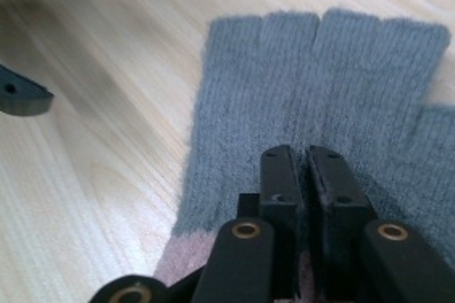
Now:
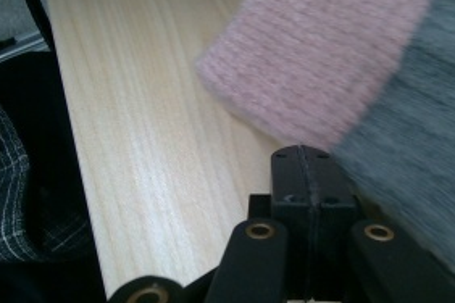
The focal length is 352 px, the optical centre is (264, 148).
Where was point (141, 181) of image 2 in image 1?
[23, 260]
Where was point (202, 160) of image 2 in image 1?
[74, 222]
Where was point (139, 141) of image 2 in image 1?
[15, 223]
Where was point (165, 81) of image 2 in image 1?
[29, 160]
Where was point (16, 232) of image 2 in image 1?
out of view
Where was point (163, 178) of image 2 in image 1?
[43, 250]
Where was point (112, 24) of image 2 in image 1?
out of view
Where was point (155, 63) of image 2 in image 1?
[17, 146]
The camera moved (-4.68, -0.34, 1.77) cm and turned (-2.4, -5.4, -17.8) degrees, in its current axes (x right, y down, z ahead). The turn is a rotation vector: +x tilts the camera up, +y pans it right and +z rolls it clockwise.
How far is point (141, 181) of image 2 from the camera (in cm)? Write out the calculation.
Same point in image 1: (23, 260)
Lens distortion: small
With the camera's turn undone = (23, 260) rotated by (2.4, 5.4, 17.8) degrees = (52, 170)
Shift in x = 52 − 141 = -89 px
Pixels from centre = 52 − 264 = -212 px
Depth = (focal length × move right − pixels from centre × move ahead) / shift = (352 × (-4.68) − (-212) × 1.77) / (-89) = (-1647.36 − (-375.24)) / (-89) = -1272.12 / (-89) = 14.3 cm
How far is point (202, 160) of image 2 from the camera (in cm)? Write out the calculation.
Same point in image 1: (74, 222)
Lens distortion: small
With the camera's turn undone = (74, 222) rotated by (2.4, 5.4, 17.8) degrees = (105, 151)
Shift in x = 105 − 202 = -97 px
Pixels from centre = 105 − 264 = -159 px
Depth = (focal length × move right − pixels from centre × move ahead) / shift = (352 × (-4.68) − (-159) × 1.77) / (-97) = (-1647.36 − (-281.43)) / (-97) = -1365.93 / (-97) = 14.1 cm
